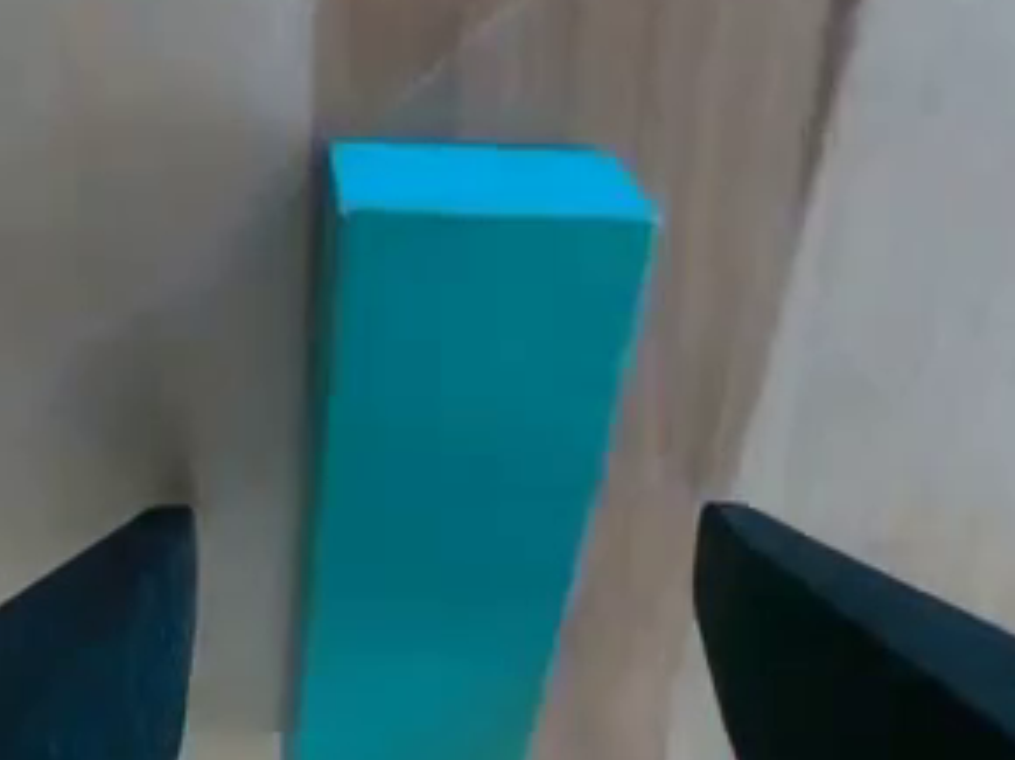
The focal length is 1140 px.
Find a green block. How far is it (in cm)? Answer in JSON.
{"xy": [488, 243], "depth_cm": 8.5}
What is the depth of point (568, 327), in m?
0.089
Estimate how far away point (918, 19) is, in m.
0.095
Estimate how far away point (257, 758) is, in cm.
13.6
